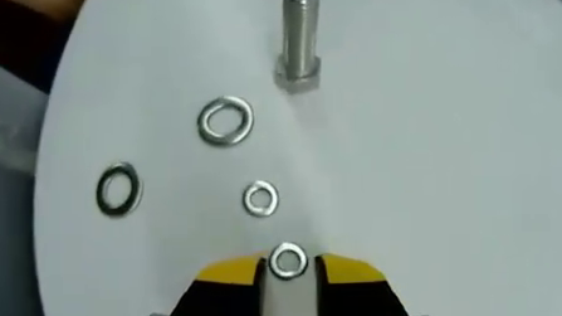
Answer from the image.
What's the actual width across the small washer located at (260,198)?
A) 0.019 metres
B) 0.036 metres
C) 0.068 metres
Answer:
A
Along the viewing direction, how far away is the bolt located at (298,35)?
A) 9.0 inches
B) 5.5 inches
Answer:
B
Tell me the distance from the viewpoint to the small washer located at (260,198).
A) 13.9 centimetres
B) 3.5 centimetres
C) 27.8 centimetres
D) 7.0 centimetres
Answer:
A
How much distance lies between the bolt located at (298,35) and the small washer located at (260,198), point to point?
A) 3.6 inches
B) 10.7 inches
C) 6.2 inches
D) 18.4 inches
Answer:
A
